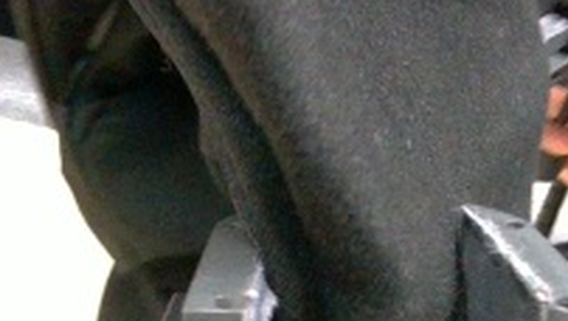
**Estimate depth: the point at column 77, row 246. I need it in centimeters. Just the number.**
38

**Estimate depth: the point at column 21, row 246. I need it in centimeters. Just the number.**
37

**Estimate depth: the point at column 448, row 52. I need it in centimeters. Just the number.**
12

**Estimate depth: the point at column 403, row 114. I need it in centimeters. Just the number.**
11

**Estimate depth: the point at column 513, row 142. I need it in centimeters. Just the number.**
13

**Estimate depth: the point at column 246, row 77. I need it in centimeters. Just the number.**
8

